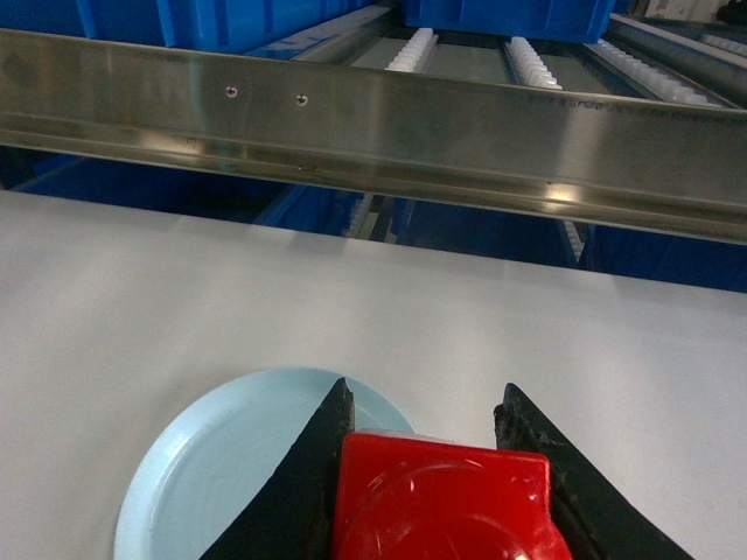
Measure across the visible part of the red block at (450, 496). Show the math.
True size ~ 3.1 cm
Endpoints: (336, 496), (550, 496)
Size in pixels = 550 - 336 = 214 px
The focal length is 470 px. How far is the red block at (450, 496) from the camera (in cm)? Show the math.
Distance from the camera = focal length * true size / size in pixels = 470 * 3.1 / 214 = 6.8 cm
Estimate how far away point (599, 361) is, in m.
0.384
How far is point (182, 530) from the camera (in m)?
0.271
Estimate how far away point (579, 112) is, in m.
0.331
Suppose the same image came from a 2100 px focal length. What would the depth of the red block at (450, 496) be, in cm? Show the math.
Distance from the camera = focal length * true size / size in pixels = 2100 * 3.1 / 214 = 30.4 cm
